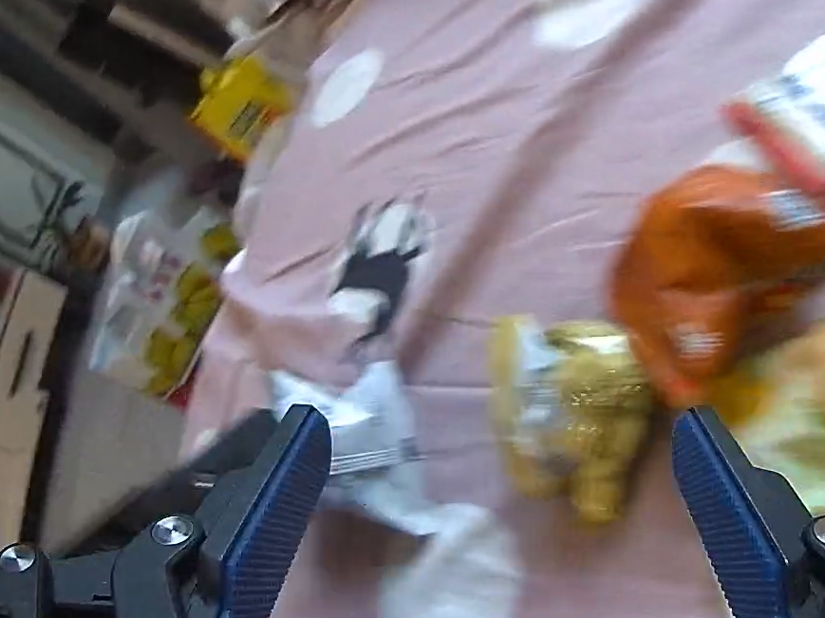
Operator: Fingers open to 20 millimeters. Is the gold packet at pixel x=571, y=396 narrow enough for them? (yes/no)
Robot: No
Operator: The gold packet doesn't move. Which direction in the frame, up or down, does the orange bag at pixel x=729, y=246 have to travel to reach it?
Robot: down
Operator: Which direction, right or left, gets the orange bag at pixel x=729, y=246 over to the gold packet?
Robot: left
